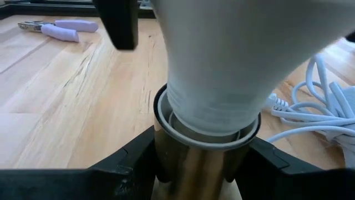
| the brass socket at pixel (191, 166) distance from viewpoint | 7.1 centimetres |
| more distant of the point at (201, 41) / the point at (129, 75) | the point at (129, 75) |
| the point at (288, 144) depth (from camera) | 15.6 centimetres |
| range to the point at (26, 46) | 28.3 centimetres |
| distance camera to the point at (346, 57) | 29.9 centimetres |
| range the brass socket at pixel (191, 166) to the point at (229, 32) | 5.2 centimetres |
